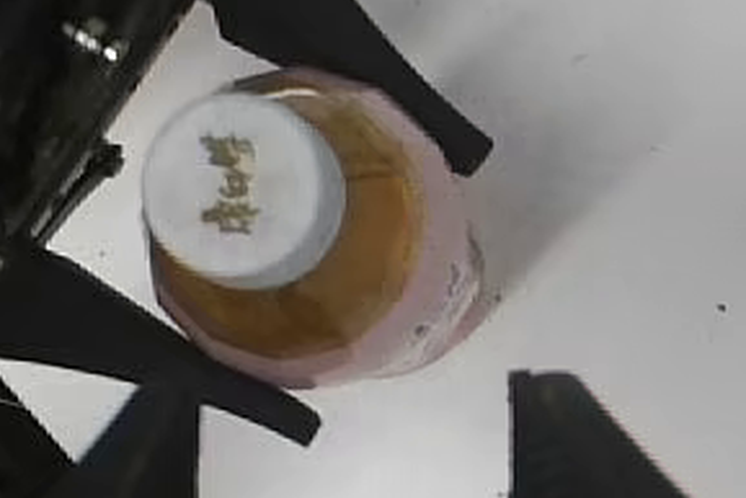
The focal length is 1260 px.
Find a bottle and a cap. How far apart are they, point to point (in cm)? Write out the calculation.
Bottle: pixel (313, 249), depth ≈ 20.1 cm
Cap: pixel (243, 181), depth ≈ 19.4 cm
Difference in the image plane ≈ 1.5 cm
Depth difference = 20.1 - 19.4 = 0.7 cm
Distance = √(difference in the image plane² + depth difference²) = √(1.5² + 0.7²) = 1.7 cm
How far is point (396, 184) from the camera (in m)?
0.24
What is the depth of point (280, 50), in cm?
27.9
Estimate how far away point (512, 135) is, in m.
0.41
